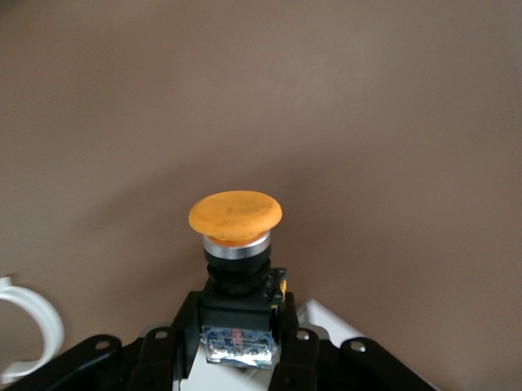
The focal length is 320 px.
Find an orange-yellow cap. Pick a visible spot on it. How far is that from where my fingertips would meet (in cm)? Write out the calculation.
Where the fingertips would meet: at (242, 311), depth ≈ 16.4 cm
Orange-yellow cap: at (236, 216), depth ≈ 13.6 cm
Forward = object depth − fingertip depth = 13.6 − 16.4 = -2.8 cm
Right of the fingertips ≈ 0.0 cm
Down from the fingertips ≈ -5.1 cm
Distance = √(forward² + right² + down²) = √((-2.8)² + 0.0² + (-5.1)²) = 5.8 cm
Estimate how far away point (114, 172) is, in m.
0.476
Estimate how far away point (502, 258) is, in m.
0.457
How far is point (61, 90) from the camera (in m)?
0.454
